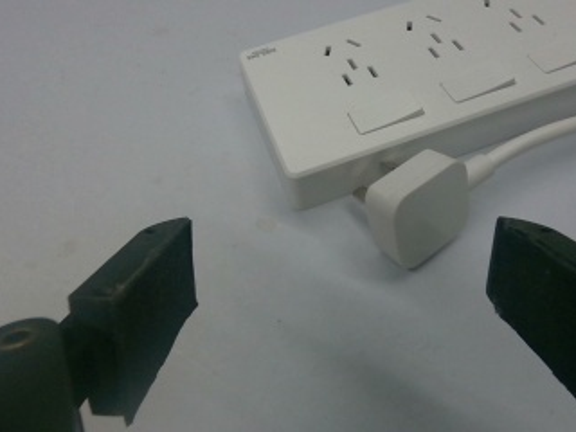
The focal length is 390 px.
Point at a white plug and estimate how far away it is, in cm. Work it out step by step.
Position in the image: (416, 200)
Endpoints: (375, 238), (466, 177)
Size in the image = sqrt((466 - 375)^2 + (238 - 177)^2) = 110 px
Real size ≈ 4.0 cm
Depth = focal length * real size / size in the image = 390 * 4.0 / 110 = 14.2 cm
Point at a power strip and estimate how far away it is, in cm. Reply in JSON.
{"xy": [440, 76], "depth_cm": 17.5}
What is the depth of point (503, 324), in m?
0.142
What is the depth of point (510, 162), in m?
0.178
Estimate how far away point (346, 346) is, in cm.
14.3
